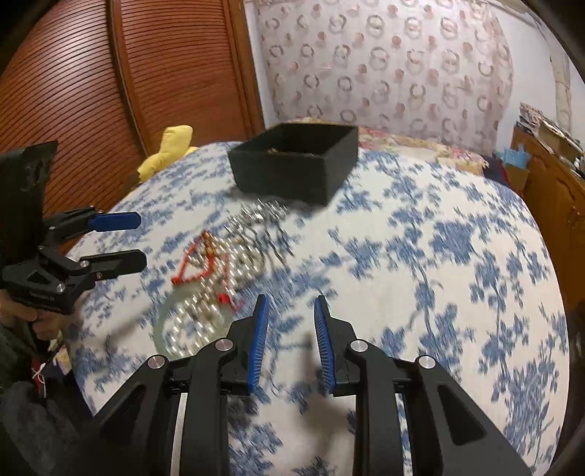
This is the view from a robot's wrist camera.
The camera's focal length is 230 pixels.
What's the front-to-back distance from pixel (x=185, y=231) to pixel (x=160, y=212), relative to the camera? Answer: Approximately 4.5 centimeters
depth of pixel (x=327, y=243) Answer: Approximately 19.7 centimeters
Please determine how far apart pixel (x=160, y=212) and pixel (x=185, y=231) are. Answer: Approximately 8.6 centimeters
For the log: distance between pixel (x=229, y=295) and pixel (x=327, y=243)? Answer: Approximately 9.5 centimeters
